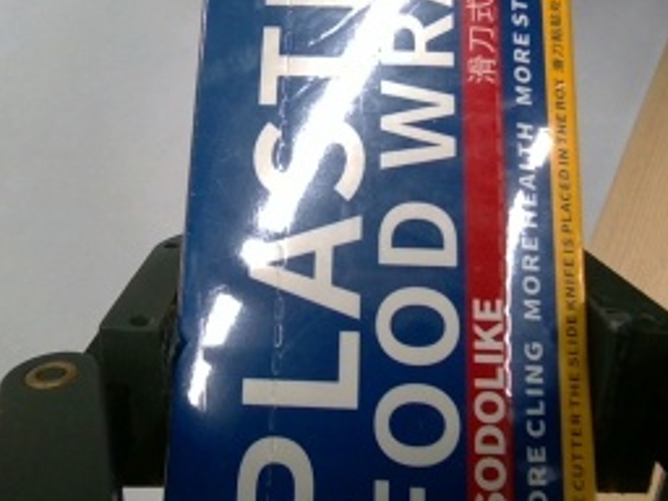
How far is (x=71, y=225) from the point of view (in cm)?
22.4

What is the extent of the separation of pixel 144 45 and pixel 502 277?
0.739ft

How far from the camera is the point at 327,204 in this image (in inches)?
3.15

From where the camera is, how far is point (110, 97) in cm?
24.2

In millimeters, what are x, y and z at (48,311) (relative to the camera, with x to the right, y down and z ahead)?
(-111, 24, 213)

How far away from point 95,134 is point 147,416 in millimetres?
192

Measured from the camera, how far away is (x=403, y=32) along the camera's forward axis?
8.6 cm

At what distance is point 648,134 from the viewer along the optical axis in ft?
0.984

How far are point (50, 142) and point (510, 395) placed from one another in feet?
0.726

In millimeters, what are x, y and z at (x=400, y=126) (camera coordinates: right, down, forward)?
(9, -18, 83)

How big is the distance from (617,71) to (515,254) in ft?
0.841

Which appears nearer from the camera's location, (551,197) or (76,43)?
(551,197)

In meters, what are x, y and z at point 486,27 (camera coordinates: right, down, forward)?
(0.023, -0.033, 0.086)

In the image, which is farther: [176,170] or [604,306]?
[176,170]

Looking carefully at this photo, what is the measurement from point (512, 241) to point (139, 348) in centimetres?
5.2

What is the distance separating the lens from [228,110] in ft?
0.275

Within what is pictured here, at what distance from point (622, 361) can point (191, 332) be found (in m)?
0.056

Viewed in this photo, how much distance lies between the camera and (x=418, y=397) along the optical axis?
7.4cm

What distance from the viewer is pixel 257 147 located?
0.082 m

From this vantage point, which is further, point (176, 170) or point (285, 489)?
point (176, 170)

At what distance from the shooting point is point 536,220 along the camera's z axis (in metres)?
0.080
